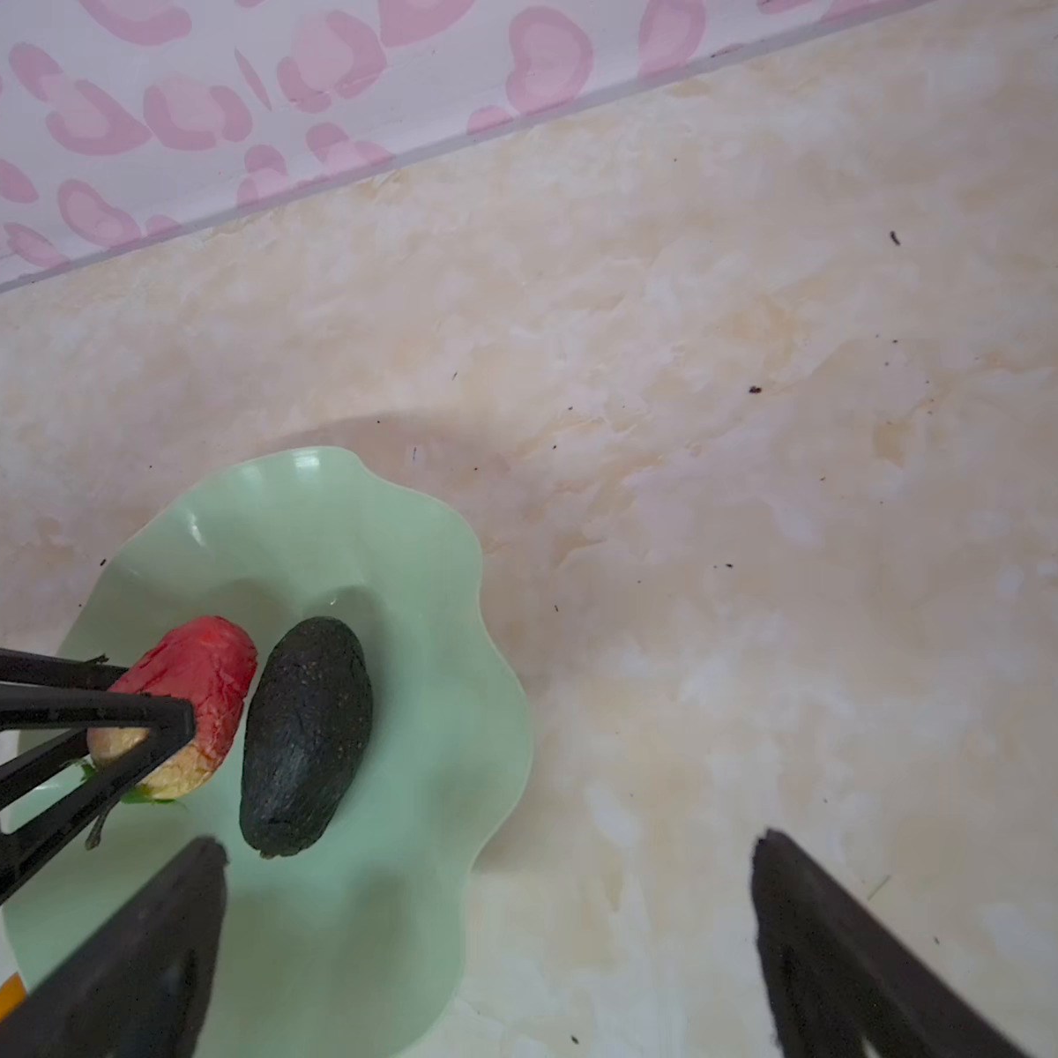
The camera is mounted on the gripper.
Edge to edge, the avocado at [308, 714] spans 5 cm.
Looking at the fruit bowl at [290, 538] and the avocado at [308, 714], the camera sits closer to the avocado.
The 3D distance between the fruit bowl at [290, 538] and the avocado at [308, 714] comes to 8 cm.
